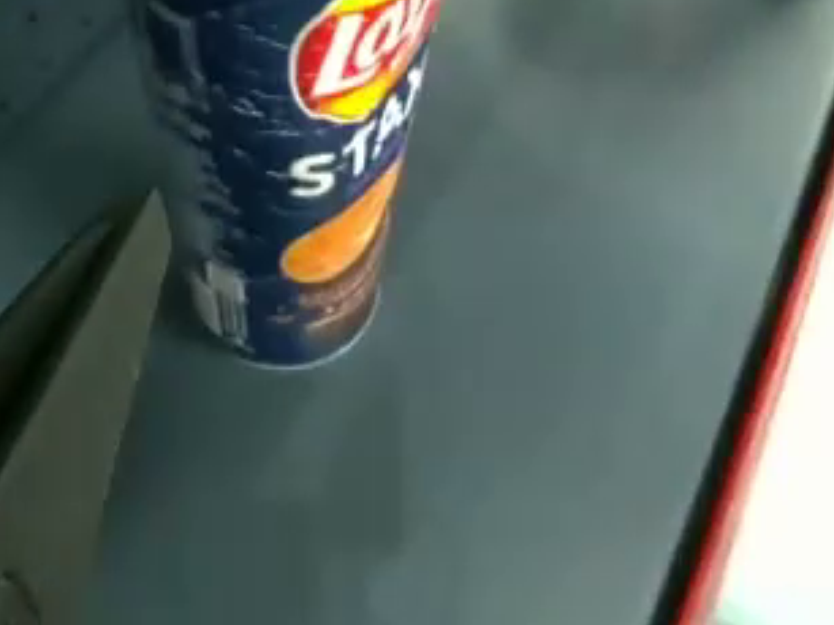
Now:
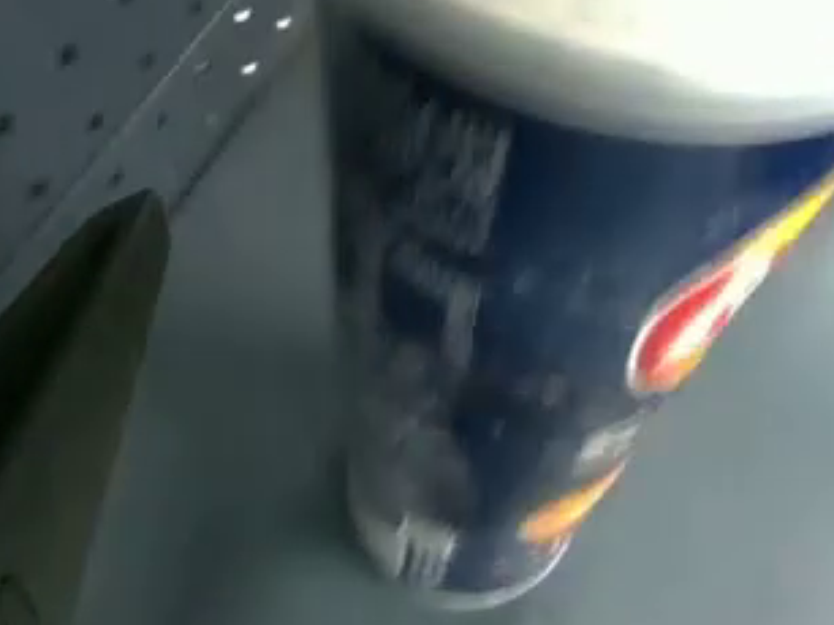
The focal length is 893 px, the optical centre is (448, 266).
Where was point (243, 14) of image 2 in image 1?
out of view
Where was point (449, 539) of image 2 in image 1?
[238, 282]
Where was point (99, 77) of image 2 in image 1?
out of view
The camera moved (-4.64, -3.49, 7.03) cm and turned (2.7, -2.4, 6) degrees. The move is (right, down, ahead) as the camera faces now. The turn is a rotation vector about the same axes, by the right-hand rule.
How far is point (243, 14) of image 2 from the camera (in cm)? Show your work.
In image 1: out of view, so can't triangulate
Estimated depth ≈ 30.8 cm
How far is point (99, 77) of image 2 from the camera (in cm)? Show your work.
In image 1: out of view, so can't triangulate
Estimated depth ≈ 24.4 cm
